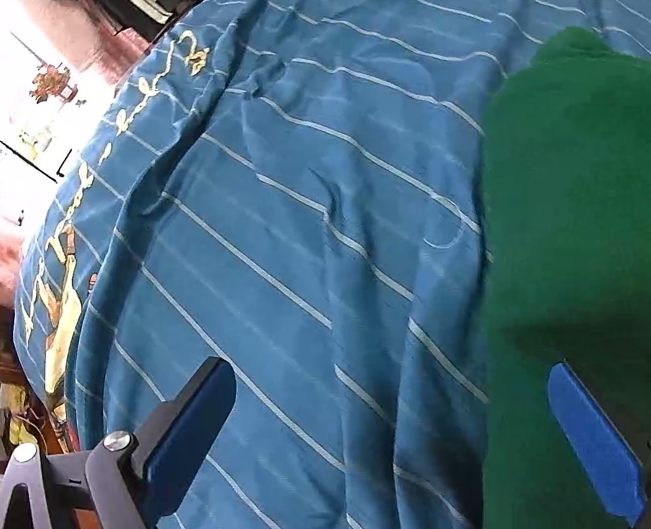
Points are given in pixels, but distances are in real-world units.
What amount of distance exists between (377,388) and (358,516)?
0.081 meters

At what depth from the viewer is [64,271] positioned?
38.7 cm

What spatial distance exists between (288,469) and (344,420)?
55 millimetres

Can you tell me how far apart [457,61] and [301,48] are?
16.7 centimetres

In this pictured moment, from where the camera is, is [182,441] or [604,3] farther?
[604,3]

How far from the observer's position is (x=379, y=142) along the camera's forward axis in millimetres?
270

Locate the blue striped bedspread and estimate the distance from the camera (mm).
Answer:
(312,174), 284 mm

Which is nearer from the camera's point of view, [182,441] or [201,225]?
[182,441]

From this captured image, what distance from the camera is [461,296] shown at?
0.205 m

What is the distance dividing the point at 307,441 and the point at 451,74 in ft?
0.943

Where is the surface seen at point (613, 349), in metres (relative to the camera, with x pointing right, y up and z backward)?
(0.105, -0.034, -0.110)

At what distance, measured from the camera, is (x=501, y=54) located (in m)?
0.252

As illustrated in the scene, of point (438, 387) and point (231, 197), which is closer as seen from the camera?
point (438, 387)

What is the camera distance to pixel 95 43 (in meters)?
1.000

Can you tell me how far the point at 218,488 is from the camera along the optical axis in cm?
23.1

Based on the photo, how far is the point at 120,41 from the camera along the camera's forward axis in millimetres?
1245

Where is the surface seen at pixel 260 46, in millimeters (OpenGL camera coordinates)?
(-82, 242, -376)

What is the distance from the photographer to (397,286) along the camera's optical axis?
0.230 metres
